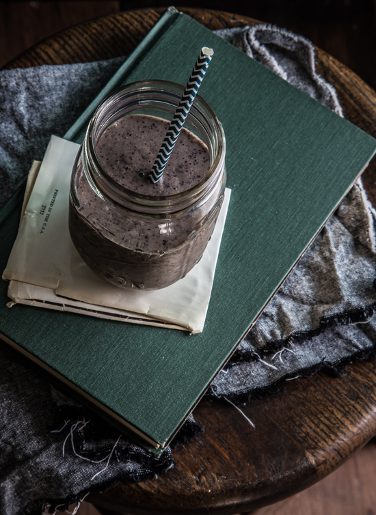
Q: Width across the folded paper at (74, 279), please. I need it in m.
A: ~0.11 m
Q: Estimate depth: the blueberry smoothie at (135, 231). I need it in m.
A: ~0.37 m
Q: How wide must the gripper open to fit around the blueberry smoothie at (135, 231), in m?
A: ~0.07 m
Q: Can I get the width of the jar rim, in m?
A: ~0.06 m
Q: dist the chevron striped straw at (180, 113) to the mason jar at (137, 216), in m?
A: ~0.05 m
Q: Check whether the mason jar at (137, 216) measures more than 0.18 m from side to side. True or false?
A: false
